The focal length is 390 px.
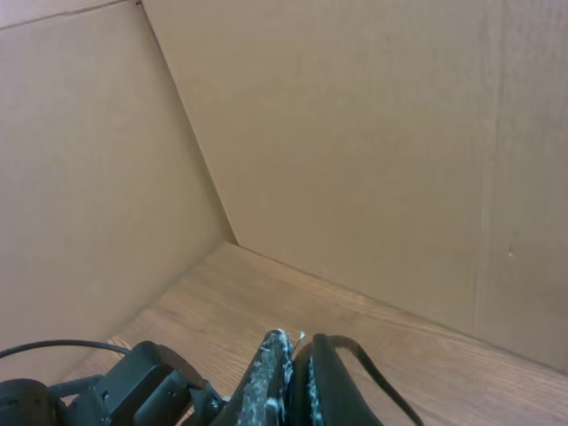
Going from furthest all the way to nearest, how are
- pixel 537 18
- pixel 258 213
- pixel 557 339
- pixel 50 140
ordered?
pixel 258 213, pixel 50 140, pixel 557 339, pixel 537 18

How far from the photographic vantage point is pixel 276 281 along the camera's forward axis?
0.969 metres

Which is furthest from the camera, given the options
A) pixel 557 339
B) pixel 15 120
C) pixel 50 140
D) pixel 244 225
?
pixel 244 225

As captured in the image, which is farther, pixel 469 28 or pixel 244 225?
pixel 244 225

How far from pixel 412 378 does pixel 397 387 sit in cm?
3.3

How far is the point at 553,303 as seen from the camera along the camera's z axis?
21.07 inches

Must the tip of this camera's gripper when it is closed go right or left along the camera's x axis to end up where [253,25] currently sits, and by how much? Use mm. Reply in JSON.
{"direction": "left", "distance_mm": 54}

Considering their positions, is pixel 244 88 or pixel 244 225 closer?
pixel 244 88

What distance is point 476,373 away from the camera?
0.634 m

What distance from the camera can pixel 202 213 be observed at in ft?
3.597

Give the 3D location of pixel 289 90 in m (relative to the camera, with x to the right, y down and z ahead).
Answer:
(0.010, -0.208, 0.649)

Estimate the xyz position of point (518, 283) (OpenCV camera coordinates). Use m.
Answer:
(0.355, 0.106, 0.556)

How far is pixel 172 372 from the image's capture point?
31.9 cm

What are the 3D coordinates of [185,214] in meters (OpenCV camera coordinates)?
(-0.265, 0.004, 1.053)

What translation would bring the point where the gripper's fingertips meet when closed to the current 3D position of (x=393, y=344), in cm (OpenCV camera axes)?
(20.5, 21.9, 63.1)

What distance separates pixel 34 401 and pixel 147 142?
0.716 meters

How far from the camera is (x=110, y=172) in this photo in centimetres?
87.4

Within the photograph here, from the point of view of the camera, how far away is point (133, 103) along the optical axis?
2.852ft

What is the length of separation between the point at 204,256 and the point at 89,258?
322 mm

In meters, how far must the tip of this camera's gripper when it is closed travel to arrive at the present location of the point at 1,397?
0.292

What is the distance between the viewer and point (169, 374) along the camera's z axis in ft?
1.036

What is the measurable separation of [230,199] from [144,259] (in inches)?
10.42

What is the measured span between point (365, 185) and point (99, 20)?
2.033 feet

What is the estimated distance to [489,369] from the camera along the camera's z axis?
631 millimetres

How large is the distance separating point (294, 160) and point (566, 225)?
456 mm

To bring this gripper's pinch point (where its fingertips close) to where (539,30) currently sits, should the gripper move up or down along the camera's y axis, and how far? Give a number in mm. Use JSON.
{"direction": "up", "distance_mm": 220}

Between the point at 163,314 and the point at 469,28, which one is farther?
the point at 163,314
